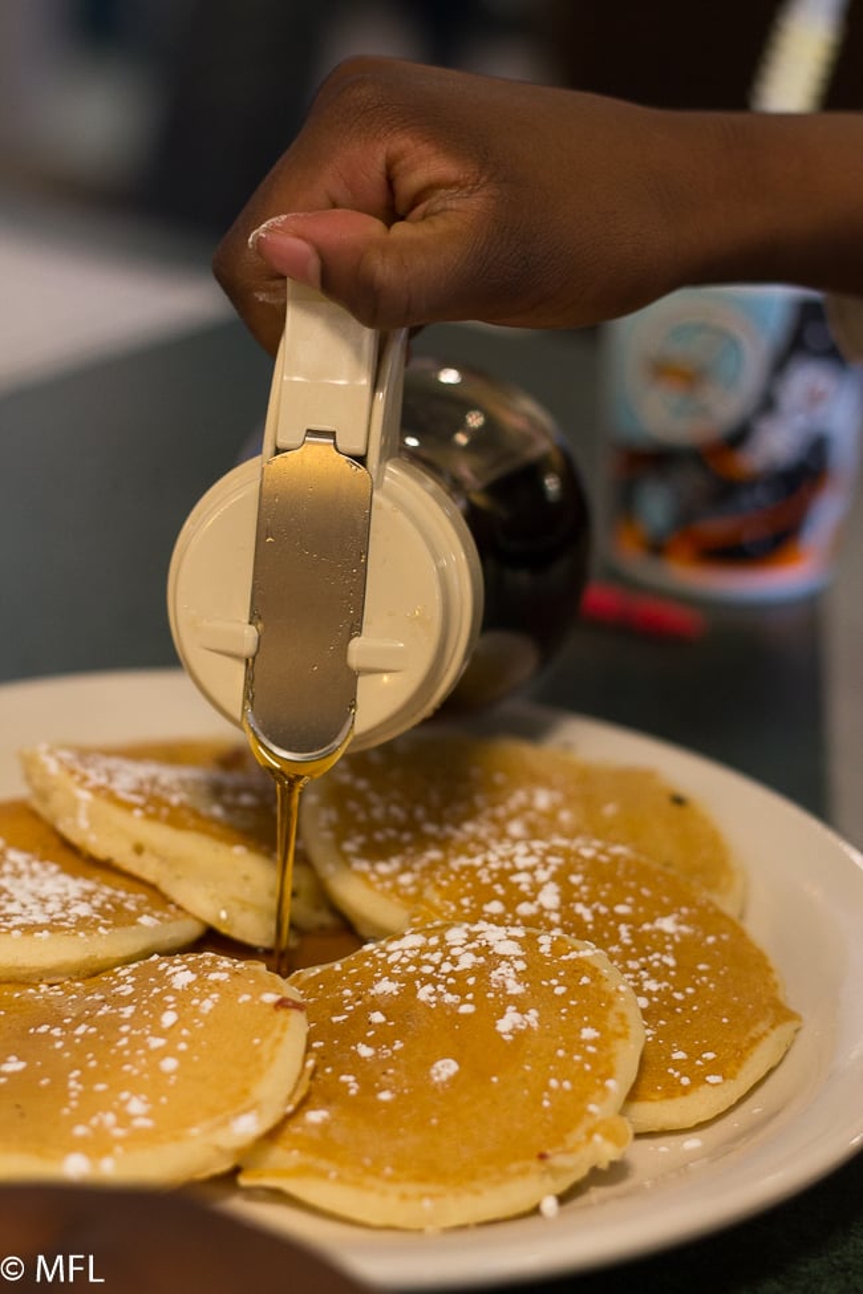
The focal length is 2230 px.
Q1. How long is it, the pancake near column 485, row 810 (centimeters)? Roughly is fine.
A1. Around 10 cm

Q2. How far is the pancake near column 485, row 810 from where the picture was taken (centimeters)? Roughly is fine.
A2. Around 57 cm

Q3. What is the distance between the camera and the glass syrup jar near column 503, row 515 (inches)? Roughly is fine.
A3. Around 22 in

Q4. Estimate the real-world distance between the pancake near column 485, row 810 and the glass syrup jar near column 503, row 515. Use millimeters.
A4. Around 76 mm

